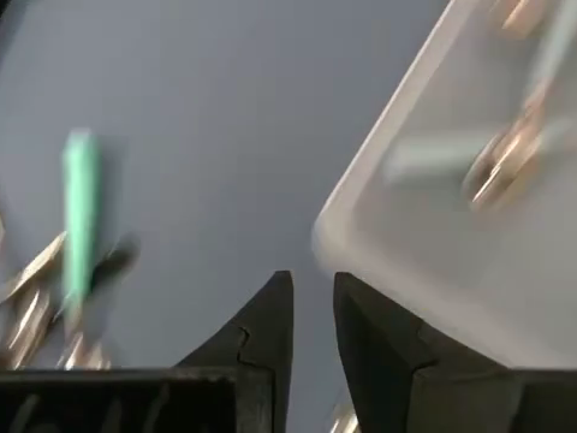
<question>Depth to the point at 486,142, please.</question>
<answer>21.7 centimetres.</answer>
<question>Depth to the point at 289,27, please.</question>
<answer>23.9 centimetres.</answer>
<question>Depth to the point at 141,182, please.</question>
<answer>26.0 centimetres.</answer>
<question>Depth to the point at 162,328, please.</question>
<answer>25.7 centimetres.</answer>
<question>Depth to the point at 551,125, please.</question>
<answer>21.0 centimetres.</answer>
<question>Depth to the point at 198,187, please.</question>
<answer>25.2 centimetres.</answer>
